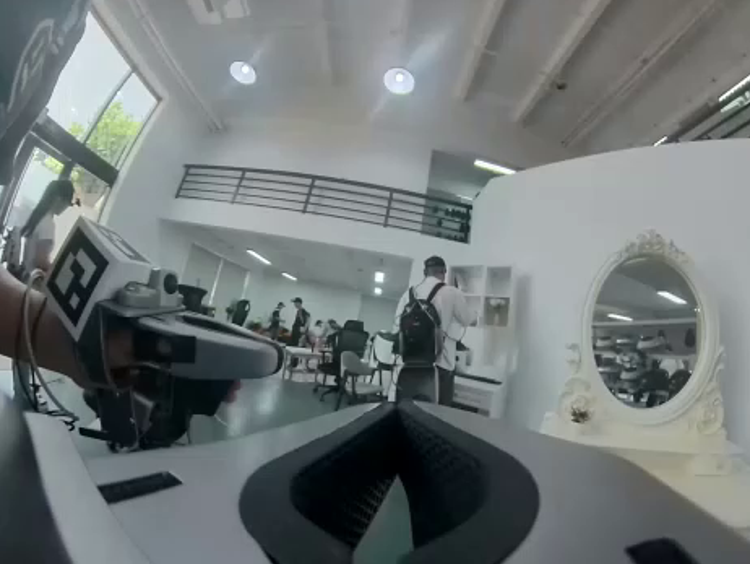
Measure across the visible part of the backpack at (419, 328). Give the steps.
True size ≈ 46.1 cm
Endpoints: (419, 365), (420, 300)
Size in pixels = √((420 − 419)² + (365 − 300)²) = 65 px
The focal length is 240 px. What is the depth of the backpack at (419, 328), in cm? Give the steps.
Distance = focal length × true size / size in pixels = 240 × 46.1 / 65 = 170.2 cm
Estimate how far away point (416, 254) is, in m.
4.062
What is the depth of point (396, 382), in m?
1.660
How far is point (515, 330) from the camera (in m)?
2.390
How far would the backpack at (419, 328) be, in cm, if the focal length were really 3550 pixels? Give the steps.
Distance = focal length × true size / size in pixels = 3550 × 46.1 / 65 = 2517.8 cm
